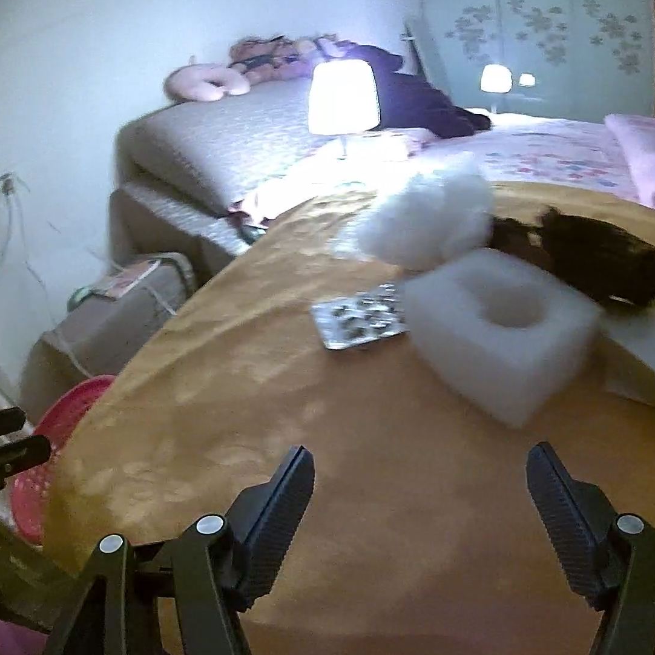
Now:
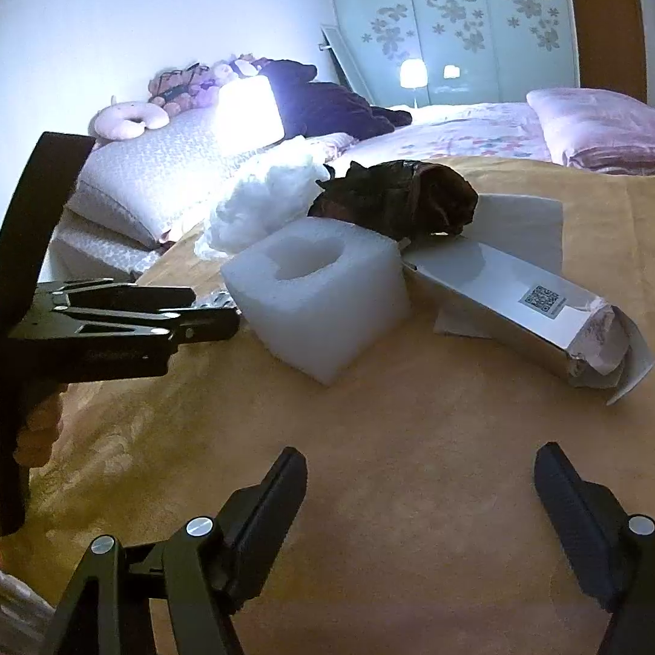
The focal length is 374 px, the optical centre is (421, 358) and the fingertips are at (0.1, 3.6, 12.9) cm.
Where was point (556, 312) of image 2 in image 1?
out of view
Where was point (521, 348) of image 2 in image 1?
out of view
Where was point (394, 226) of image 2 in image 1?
[603, 290]
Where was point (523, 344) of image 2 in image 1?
out of view
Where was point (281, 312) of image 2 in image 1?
[510, 365]
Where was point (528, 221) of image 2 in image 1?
out of view
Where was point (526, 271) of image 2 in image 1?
out of view
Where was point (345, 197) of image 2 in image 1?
[528, 236]
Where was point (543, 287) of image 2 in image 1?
out of view
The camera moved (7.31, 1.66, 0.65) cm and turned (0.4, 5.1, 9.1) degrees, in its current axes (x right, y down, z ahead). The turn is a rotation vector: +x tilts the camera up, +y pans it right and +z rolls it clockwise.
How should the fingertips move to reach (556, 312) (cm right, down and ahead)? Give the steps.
Same point in image 1: out of view, so can't triangulate
Depth by eye ≈ 12.4 cm
Right of the camera ≈ 4.7 cm
Down from the camera ≈ -1.6 cm
Offset = (right, down, depth) - fingertips = (4.7, -1.6, 12.4) - (0.1, 3.6, 12.9) = (4.6, -5.2, -0.5) cm
Is that point where the fingertips would close? no
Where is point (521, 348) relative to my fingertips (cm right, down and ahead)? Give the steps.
Same point in image 1: out of view, so can't triangulate
Depth by eye ≈ 14.3 cm
Right of the camera = (x - centre x) × depth / focal length = (521 - 421) × 14.3 / 374 = 3.8 cm
Down from the camera = (y - centre y) × depth / focal length = (348 - 358) × 14.3 / 374 = -0.4 cm
Offset = (right, down, depth) - fingertips = (3.8, -0.4, 14.3) - (0.1, 3.6, 12.9) = (3.7, -4.0, 1.4) cm
Is that point where the fingertips would close? no
